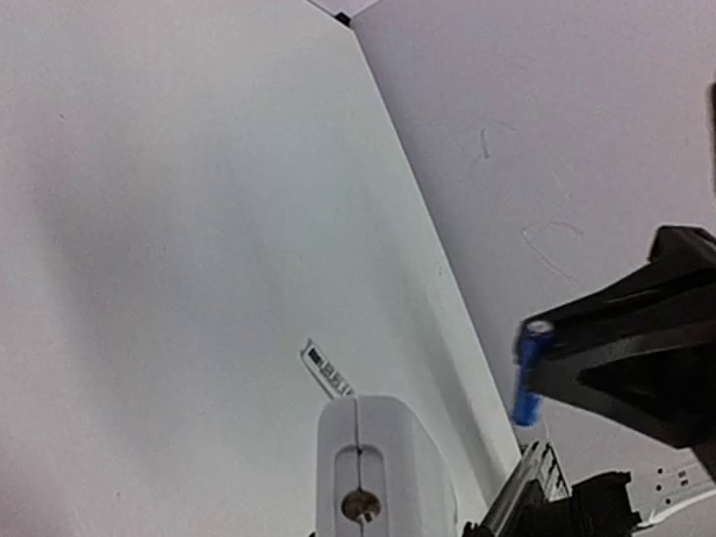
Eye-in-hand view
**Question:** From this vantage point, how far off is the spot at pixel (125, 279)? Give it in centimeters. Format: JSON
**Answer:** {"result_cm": 30.0}

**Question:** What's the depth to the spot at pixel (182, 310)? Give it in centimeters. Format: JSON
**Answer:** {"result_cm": 32.9}

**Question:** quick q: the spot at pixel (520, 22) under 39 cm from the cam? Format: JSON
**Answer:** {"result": false}

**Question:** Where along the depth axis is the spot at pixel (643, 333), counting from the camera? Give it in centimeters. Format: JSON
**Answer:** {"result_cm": 16.6}

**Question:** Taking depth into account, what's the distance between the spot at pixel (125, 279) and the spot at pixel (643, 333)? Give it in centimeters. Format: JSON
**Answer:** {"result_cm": 26.3}

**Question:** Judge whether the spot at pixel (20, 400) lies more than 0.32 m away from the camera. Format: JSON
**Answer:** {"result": false}

